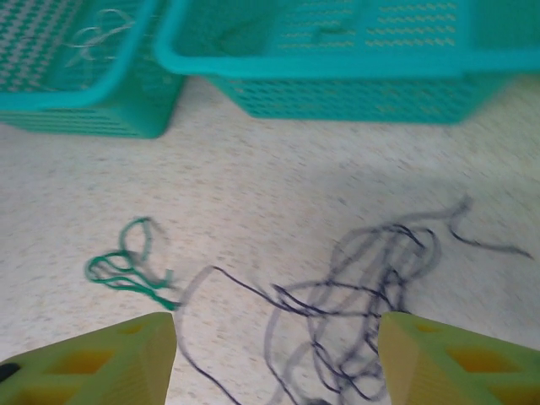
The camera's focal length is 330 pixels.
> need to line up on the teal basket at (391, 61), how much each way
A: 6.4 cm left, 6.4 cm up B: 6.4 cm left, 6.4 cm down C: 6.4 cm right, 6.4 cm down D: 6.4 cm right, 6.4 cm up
D
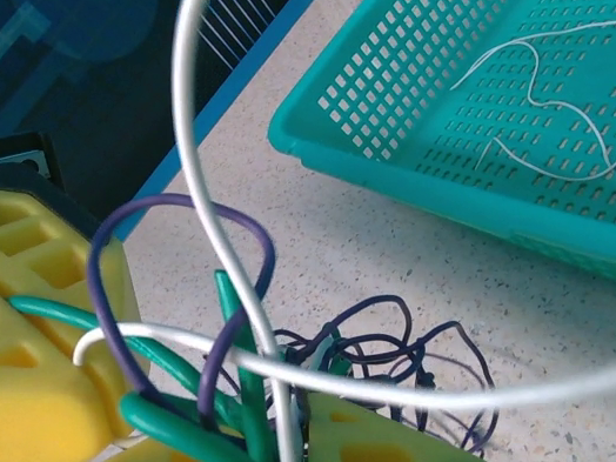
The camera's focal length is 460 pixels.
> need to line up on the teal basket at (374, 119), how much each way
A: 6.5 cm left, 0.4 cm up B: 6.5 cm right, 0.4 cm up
B
